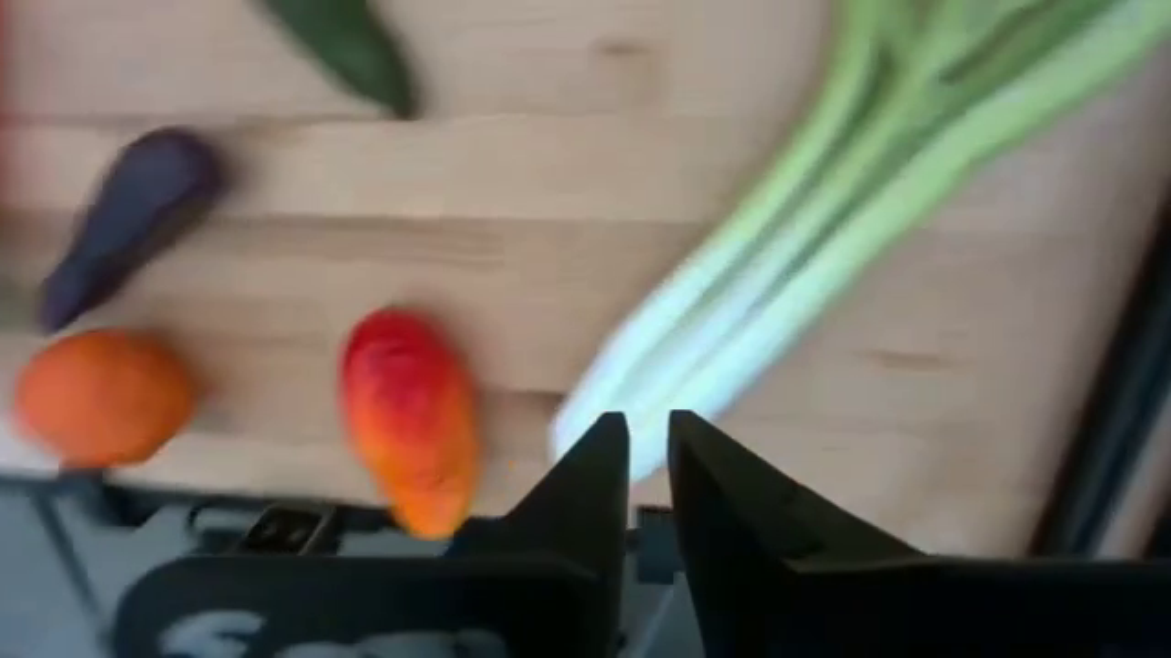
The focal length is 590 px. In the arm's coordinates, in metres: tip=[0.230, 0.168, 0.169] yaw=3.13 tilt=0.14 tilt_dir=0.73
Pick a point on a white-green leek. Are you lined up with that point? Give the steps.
White-green leek: at (805, 240)
Where the gripper would land: (652, 202)
Error right in the image ~ 0.065 m
Error up in the image ~ -0.009 m
Image right, in the arm's axes = (cos(yaw), sin(yaw)) = (cos(3.13), sin(3.13)) = (-1.000, 0.012)
Image up, in the arm's axes = (-sin(yaw), cos(yaw)) = (-0.012, -1.000)
Move = error right * image right + error up * image up = 0.065 * (-1.000, 0.012) + (-0.009) * (-0.012, -1.000) = (-0.065, 0.010) m
Target = tip + move = (0.230, 0.168) + (-0.065, 0.010) = (0.165, 0.178) m
Length of the move = sqrt((-0.065)**2 + 0.010**2) = 0.066 m
Lined up (within 0.02 m)? 0.066 >= 0.02, so no
